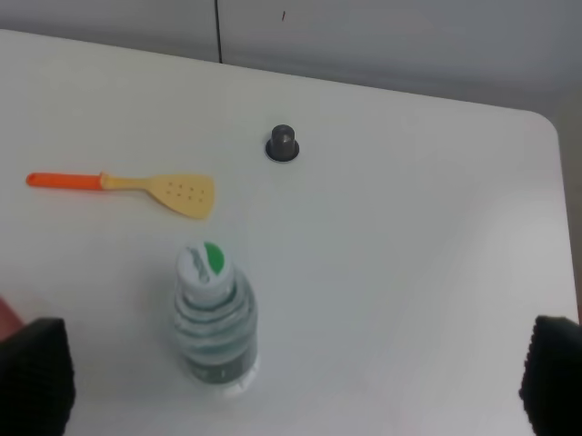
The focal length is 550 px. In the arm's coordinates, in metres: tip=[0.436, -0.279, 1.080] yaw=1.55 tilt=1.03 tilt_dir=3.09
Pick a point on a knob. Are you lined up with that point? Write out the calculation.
Knob: pixel (283, 143)
Going straight down, the gripper lands: below the picture
Offset right in the picture ≈ 0.015 m
Offset up in the picture ≈ 0.338 m
Picture right, in the arm's axes = (cos(yaw), sin(yaw)) = (cos(1.55), sin(1.55)) = (0.021, 1.000)
Picture up, in the arm's axes = (-sin(yaw), cos(yaw)) = (-1.000, 0.021)
Move = offset right · picture right + offset up · picture up = 0.015 · (0.021, 1.000) + 0.338 · (-1.000, 0.021) = (-0.338, 0.022) m
Goal = tip + move = (0.436, -0.279) + (-0.338, 0.022) = (0.098, -0.257) m
Distance to move = √((-0.338)² + 0.022²) = 0.339 m
Lined up (within 0.02 m)? 0.339 ≥ 0.02, so no
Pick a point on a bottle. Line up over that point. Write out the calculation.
Bottle: pixel (215, 319)
Going straight down, the gripper lands: below the picture
Offset right in the picture ≈ -0.032 m
Offset up in the picture ≈ 0.102 m
Picture right, in the arm's axes = (cos(yaw), sin(yaw)) = (cos(1.55), sin(1.55)) = (0.021, 1.000)
Picture up, in the arm's axes = (-sin(yaw), cos(yaw)) = (-1.000, 0.021)
Move = offset right · picture right + offset up · picture up = -0.032 · (0.021, 1.000) + 0.102 · (-1.000, 0.021) = (-0.103, -0.030) m
Goal = tip + move = (0.436, -0.279) + (-0.103, -0.030) = (0.333, -0.309) m
Distance to move = √((-0.103)² + (-0.030)²) = 0.107 m
Lined up to begin with (within 0.02 m)? 0.107 ≥ 0.02, so no
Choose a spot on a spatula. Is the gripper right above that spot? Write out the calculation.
Spatula: pixel (127, 187)
Going straight down, the gripper lands: below the picture
Offset right in the picture ≈ -0.131 m
Offset up in the picture ≈ 0.290 m
Picture right, in the arm's axes = (cos(yaw), sin(yaw)) = (cos(1.55), sin(1.55)) = (0.021, 1.000)
Picture up, in the arm's axes = (-sin(yaw), cos(yaw)) = (-1.000, 0.021)
Move = offset right · picture right + offset up · picture up = -0.131 · (0.021, 1.000) + 0.290 · (-1.000, 0.021) = (-0.293, -0.125) m
Goal = tip + move = (0.436, -0.279) + (-0.293, -0.125) = (0.143, -0.404) m
Distance to move = √((-0.293)² + (-0.125)²) = 0.319 m
Lined up (within 0.02 m)? 0.319 ≥ 0.02, so no
